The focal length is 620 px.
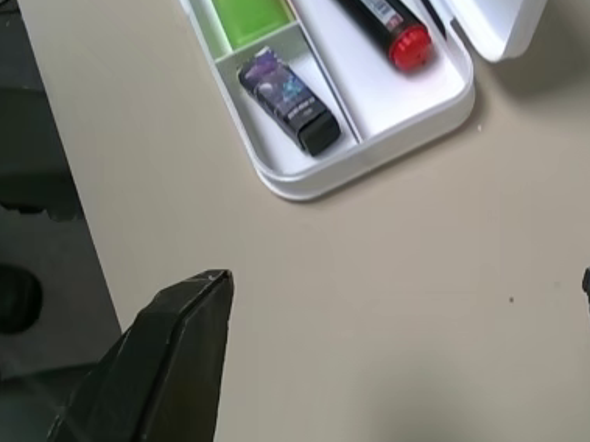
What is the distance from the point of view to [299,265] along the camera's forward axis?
0.22 meters

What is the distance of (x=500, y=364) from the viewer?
18.8cm

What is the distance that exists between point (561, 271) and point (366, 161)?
0.08 meters

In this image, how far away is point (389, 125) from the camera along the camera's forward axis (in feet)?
0.74

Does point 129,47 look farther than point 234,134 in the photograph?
Yes

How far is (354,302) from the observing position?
0.21 metres

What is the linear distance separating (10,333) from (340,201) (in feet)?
3.57

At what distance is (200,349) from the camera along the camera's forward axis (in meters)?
0.10

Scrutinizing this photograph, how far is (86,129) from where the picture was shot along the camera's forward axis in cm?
26.1

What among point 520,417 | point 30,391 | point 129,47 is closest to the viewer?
point 520,417

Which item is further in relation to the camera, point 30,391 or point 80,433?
point 30,391

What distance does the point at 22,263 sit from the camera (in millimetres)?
1213

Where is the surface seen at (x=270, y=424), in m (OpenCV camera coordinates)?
(-0.008, 0.067, 0.200)

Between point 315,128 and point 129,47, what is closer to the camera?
point 315,128

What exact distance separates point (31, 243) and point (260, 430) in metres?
1.14

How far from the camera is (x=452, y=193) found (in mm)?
214

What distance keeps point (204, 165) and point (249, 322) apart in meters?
0.07

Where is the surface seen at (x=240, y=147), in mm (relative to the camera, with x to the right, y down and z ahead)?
(-20, -28, 242)

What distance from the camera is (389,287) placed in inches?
8.16

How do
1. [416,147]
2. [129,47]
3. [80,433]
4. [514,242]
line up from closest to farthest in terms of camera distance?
[80,433] < [514,242] < [416,147] < [129,47]

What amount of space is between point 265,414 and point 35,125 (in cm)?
35.8

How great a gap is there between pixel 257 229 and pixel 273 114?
0.04m

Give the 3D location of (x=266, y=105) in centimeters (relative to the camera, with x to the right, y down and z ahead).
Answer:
(-1.0, -4.2, 23.1)
